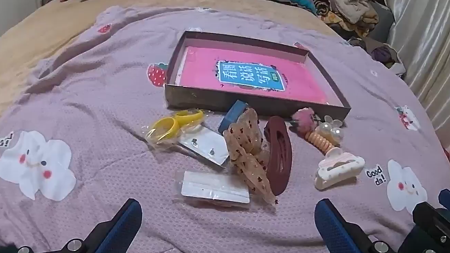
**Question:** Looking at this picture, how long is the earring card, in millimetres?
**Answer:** About 70 mm

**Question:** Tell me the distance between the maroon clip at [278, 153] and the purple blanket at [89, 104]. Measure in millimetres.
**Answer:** About 285 mm

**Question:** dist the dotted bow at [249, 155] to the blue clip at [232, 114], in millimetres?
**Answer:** About 69 mm

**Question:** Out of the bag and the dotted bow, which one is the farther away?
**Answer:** The bag

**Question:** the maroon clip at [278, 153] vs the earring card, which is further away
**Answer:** The maroon clip

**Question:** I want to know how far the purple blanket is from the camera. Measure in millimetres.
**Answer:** About 274 mm

